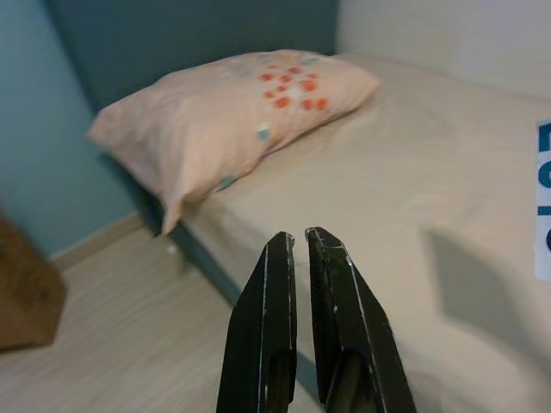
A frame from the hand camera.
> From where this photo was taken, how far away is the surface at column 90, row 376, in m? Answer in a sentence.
From the viewpoint of this photo, the surface at column 90, row 376 is 0.855m away.
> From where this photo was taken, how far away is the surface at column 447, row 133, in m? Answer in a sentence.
From the viewpoint of this photo, the surface at column 447, row 133 is 0.802m away.
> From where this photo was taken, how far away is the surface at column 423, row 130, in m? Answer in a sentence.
From the viewpoint of this photo, the surface at column 423, row 130 is 0.814m away.
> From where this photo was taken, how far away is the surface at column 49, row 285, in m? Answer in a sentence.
From the viewpoint of this photo, the surface at column 49, row 285 is 0.926m away.
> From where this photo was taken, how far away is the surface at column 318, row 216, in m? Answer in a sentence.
From the viewpoint of this photo, the surface at column 318, row 216 is 0.616m away.
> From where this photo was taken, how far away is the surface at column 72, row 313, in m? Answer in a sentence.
From the viewpoint of this photo, the surface at column 72, row 313 is 0.964m away.
